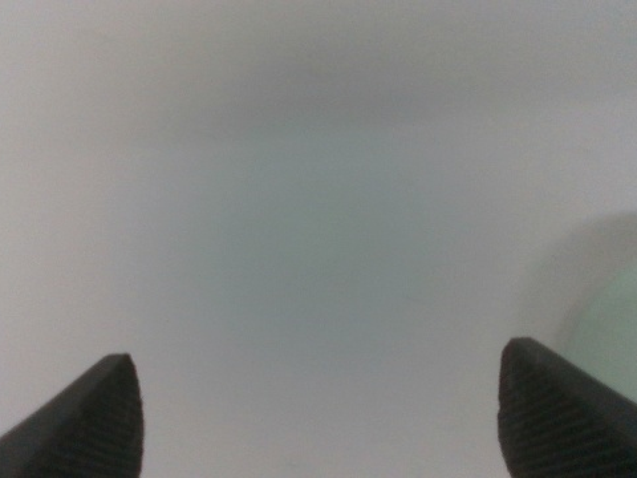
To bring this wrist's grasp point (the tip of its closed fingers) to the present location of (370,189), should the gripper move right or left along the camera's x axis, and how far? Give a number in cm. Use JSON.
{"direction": "right", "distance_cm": 2.9}

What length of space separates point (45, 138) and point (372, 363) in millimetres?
206

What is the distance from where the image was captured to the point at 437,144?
0.366 metres

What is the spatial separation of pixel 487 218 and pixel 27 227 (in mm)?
250

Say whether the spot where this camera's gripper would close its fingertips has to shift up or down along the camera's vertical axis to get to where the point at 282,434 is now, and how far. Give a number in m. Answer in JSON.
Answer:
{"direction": "down", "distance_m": 0.063}

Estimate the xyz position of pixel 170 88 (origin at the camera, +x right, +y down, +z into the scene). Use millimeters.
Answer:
(-84, -85, 339)

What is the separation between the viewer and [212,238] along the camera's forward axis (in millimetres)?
314

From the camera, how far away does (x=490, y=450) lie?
1.000 feet

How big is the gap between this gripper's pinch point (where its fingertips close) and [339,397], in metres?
0.188

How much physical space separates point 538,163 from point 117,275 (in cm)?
25.7

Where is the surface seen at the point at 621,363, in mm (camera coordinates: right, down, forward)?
(164, 67, 330)

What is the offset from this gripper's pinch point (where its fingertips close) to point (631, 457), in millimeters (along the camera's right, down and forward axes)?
(38, -3, -42)

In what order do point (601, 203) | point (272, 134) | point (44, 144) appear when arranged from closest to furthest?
point (44, 144), point (272, 134), point (601, 203)

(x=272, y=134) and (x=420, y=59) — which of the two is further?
(x=420, y=59)

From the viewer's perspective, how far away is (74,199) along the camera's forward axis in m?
0.305

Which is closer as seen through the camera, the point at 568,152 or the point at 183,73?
the point at 183,73

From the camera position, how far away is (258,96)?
1.149 ft

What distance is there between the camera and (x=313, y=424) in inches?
11.56

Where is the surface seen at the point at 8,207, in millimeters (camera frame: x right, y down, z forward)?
(-154, -15, 296)

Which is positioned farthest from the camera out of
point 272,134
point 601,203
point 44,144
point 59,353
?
point 601,203

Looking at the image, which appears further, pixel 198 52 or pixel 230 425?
pixel 198 52

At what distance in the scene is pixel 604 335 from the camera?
33.5cm

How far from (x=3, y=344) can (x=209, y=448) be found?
10.6cm

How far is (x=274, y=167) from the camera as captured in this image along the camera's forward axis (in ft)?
1.105

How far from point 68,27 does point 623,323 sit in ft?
1.155

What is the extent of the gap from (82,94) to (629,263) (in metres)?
0.328

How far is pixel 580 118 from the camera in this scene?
39.6 centimetres
